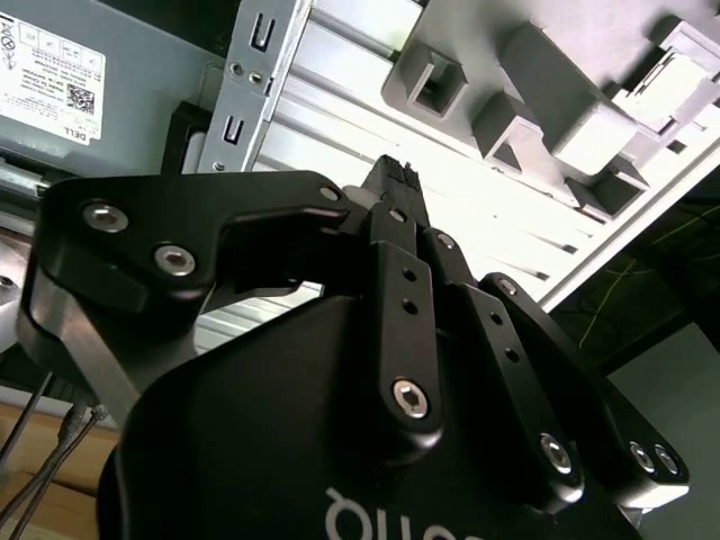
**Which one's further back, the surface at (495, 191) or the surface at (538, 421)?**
It's the surface at (495, 191).

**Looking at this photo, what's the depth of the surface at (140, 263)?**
The surface at (140, 263) sits about 7.1 cm away.

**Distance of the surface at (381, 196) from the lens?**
It's 14.3 cm away.

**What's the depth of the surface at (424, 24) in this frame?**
Approximately 29.3 cm.

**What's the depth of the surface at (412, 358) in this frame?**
I'd say 7.7 cm.

